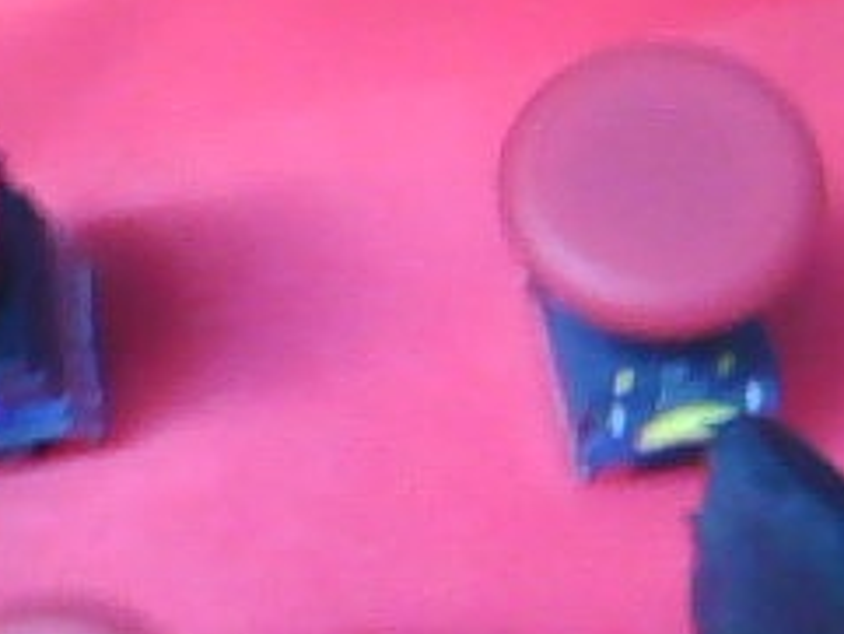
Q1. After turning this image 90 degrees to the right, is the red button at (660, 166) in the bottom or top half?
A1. bottom

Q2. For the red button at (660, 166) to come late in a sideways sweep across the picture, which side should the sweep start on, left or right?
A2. left

